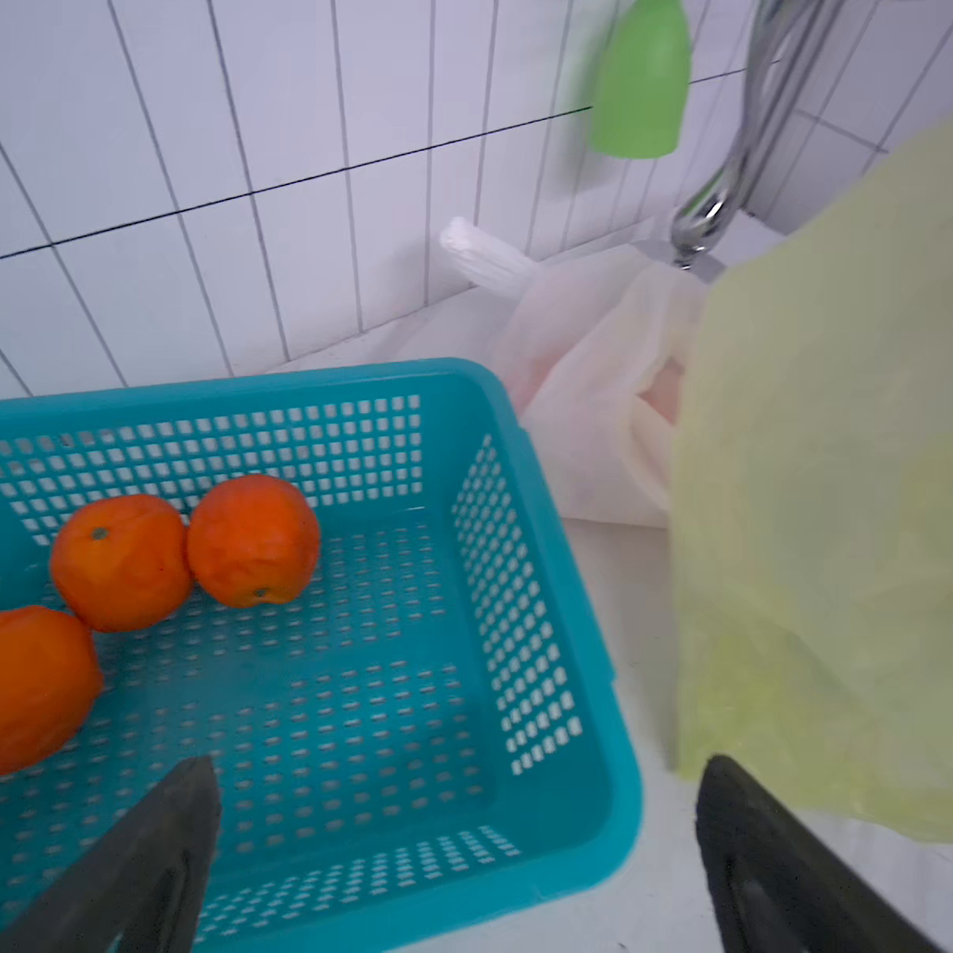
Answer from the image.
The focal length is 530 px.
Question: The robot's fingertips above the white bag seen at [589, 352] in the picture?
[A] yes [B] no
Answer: [B] no

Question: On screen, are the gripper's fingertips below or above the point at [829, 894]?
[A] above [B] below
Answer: [A] above

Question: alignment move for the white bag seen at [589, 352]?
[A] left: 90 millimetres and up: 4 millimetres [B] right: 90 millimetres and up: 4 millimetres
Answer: [B] right: 90 millimetres and up: 4 millimetres

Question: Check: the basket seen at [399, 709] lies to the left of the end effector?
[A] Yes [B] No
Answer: [A] Yes

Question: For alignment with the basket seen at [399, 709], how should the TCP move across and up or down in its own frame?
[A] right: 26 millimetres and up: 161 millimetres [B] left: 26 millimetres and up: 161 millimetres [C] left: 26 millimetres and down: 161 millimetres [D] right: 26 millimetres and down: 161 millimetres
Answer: [C] left: 26 millimetres and down: 161 millimetres

